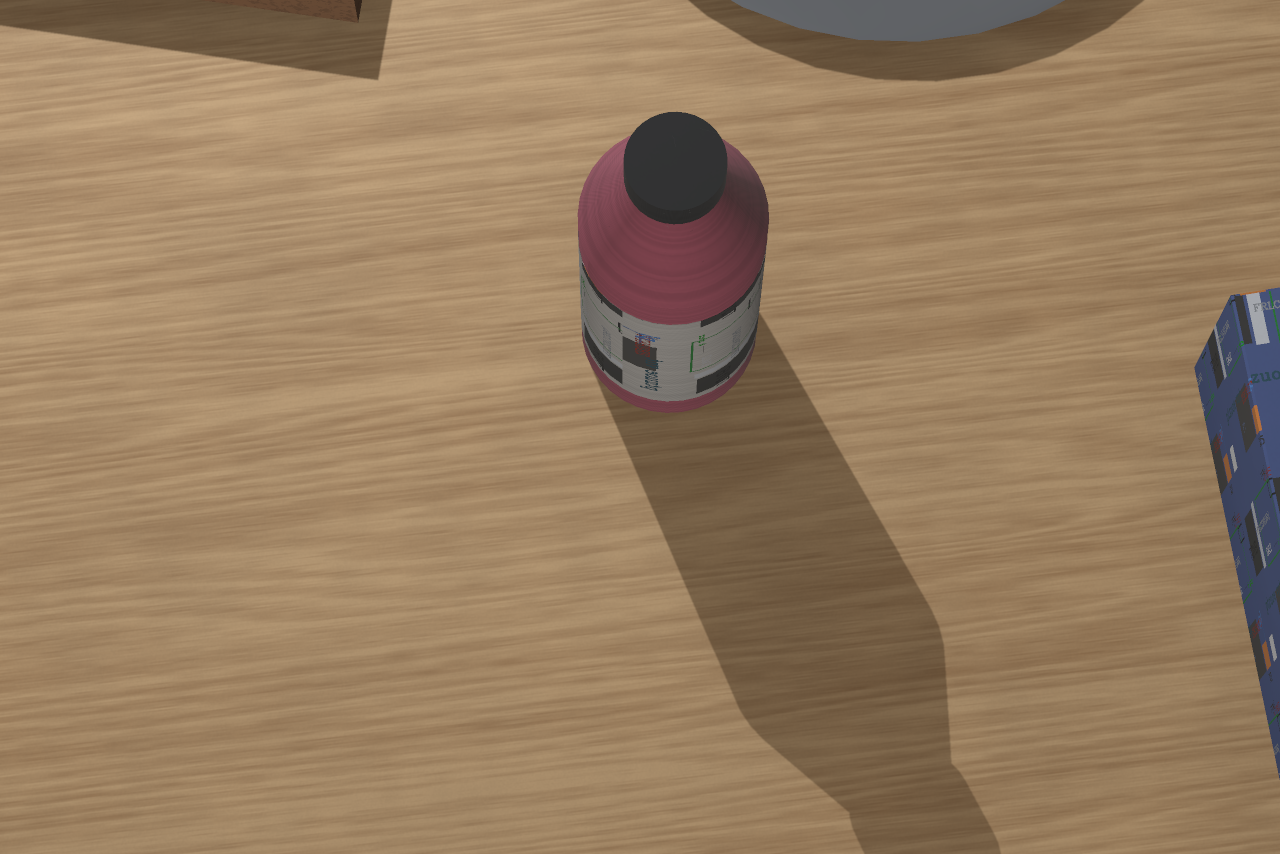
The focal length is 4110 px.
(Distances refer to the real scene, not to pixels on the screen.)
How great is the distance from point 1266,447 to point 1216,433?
0.241 ft

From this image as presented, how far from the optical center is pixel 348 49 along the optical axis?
1378 mm

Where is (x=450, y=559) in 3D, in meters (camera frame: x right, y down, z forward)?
(-0.061, 0.043, 1.334)

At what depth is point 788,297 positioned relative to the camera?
1.356 metres

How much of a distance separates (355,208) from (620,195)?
17.9cm

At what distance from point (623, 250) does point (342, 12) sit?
0.659 feet

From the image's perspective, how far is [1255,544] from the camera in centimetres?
129.3

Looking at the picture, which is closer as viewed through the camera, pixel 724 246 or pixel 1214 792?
pixel 724 246

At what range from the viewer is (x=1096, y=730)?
1.320 m

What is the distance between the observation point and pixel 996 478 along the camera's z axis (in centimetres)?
134.1

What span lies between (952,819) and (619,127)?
256mm

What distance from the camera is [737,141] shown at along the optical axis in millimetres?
1370

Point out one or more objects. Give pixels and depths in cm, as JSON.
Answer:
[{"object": "bottle", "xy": [671, 264], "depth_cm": 121.3}]

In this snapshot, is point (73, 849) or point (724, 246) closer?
point (724, 246)

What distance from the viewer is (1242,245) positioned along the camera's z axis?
4.467 ft

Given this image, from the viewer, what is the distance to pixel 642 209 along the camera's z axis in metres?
1.191

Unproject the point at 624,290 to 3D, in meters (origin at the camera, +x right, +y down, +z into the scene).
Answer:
(-0.005, -0.041, 1.228)

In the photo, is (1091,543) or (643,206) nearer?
(643,206)
